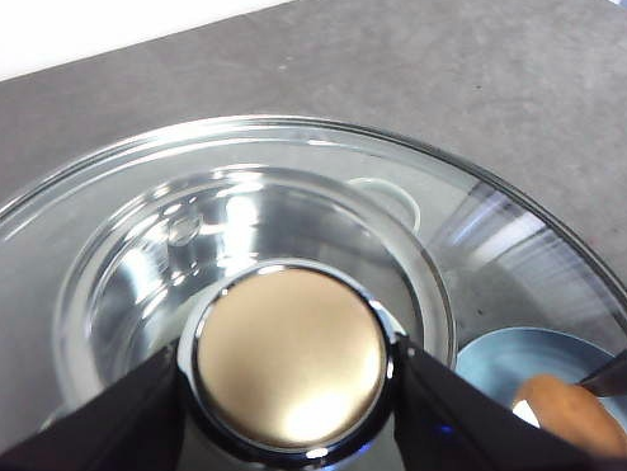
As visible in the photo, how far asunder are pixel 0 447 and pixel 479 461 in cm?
45.6

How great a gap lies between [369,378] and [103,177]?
131 mm

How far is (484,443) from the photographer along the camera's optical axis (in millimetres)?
85

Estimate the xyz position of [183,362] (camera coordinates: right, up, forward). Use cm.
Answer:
(-2.6, -2.5, 11.4)

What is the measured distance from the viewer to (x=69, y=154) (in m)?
0.60

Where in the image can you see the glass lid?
[254,185]

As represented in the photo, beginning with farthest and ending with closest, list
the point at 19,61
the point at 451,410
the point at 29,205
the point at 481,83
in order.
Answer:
the point at 481,83 > the point at 19,61 > the point at 29,205 > the point at 451,410

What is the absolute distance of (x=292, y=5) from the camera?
33.09 inches

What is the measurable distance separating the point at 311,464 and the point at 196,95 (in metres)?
0.64

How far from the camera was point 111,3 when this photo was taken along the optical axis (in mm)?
698

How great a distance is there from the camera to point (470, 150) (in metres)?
0.67

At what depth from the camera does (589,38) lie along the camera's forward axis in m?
0.85

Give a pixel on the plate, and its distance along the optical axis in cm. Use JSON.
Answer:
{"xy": [495, 356], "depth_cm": 49.1}

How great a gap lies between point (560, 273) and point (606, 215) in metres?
0.49

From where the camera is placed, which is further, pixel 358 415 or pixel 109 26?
pixel 109 26

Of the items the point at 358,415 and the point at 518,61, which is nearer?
the point at 358,415

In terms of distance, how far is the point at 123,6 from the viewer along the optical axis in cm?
71.3

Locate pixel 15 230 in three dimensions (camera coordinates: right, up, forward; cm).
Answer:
(-9.8, 0.2, 18.7)

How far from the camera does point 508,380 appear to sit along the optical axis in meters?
0.48
